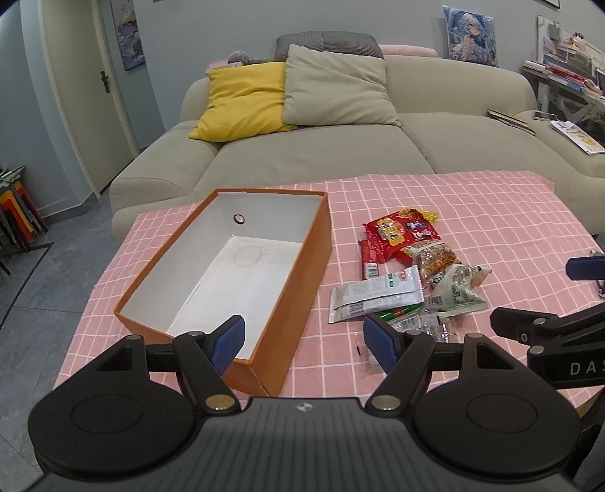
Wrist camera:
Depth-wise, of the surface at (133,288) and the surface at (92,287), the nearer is the surface at (133,288).
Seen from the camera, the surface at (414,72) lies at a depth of 1074 millimeters.
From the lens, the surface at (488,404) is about 51 millimeters away.
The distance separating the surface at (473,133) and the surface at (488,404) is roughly 1138 millimeters.
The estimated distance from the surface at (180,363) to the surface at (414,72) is 1458 millimeters.
